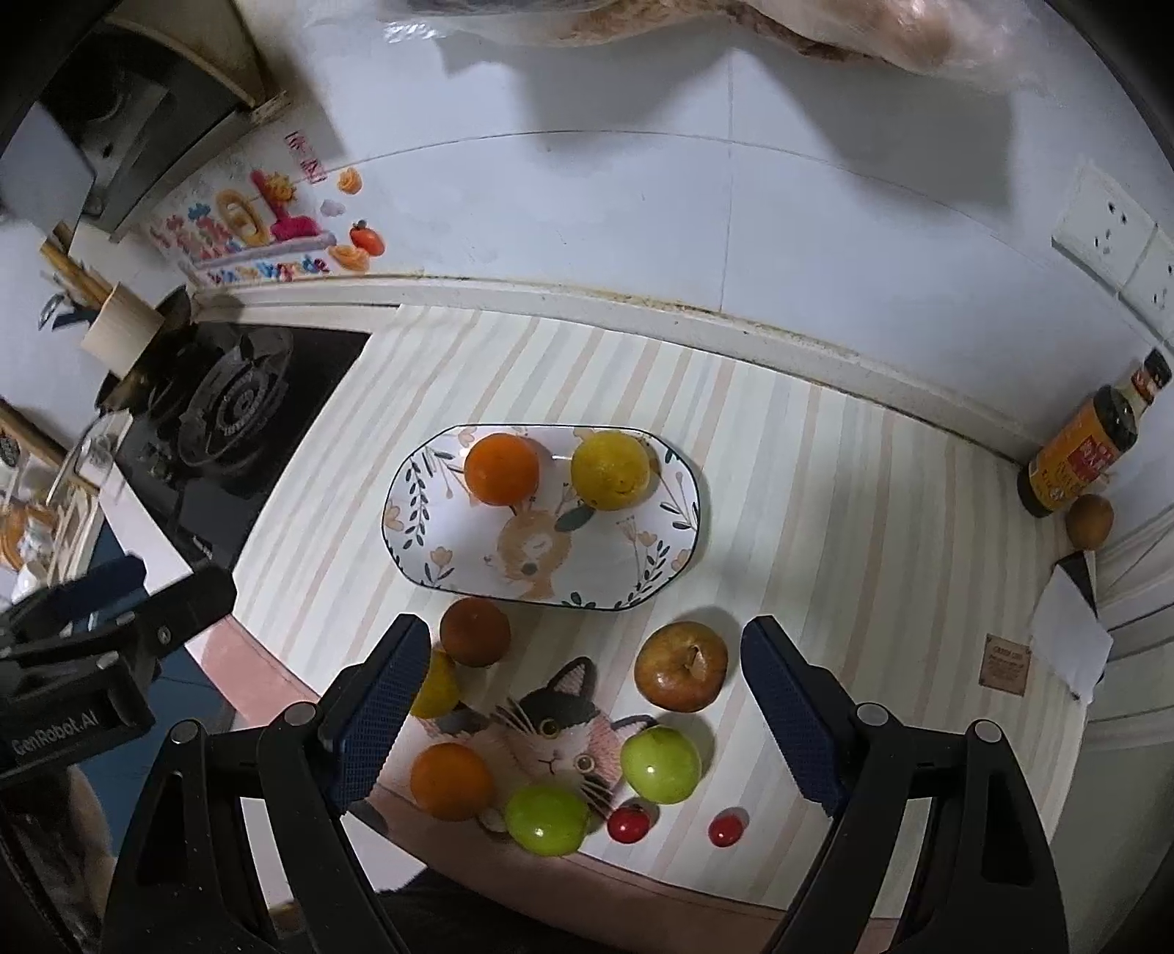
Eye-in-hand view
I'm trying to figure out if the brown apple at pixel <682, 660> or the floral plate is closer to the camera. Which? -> From the camera's viewpoint, the closer of the brown apple at pixel <682, 660> and the floral plate is the brown apple.
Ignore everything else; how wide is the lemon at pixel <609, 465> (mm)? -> To grasp the lemon at pixel <609, 465>, the gripper must open about 60 mm.
